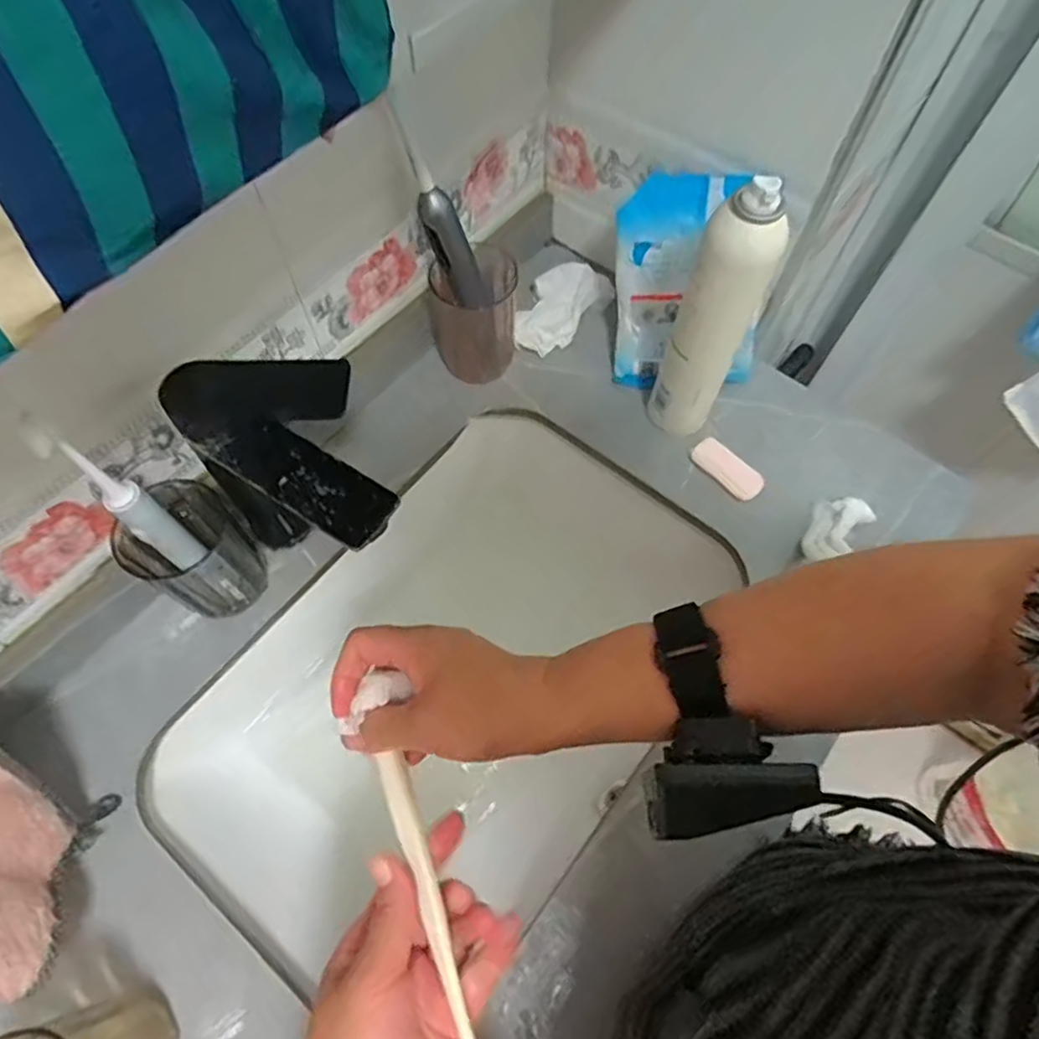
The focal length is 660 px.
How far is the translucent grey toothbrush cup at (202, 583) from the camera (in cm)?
46.7
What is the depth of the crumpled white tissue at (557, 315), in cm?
62.1
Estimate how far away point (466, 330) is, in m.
0.539
